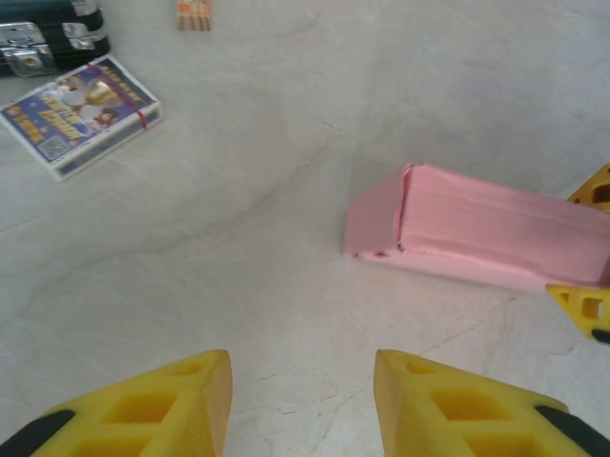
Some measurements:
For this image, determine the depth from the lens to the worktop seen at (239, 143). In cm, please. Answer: 29.2 cm
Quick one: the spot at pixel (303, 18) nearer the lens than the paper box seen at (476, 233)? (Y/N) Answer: N
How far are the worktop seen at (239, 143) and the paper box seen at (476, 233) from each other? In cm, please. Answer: 18.8 cm
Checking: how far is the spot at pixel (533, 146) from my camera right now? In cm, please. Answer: 35.5 cm
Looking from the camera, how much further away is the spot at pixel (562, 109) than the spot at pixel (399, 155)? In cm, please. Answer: 6.8 cm
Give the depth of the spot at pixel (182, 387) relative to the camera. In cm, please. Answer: 7.1 cm
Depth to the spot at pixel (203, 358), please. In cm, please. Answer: 8.4 cm
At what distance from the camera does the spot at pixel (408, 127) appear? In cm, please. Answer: 33.3 cm
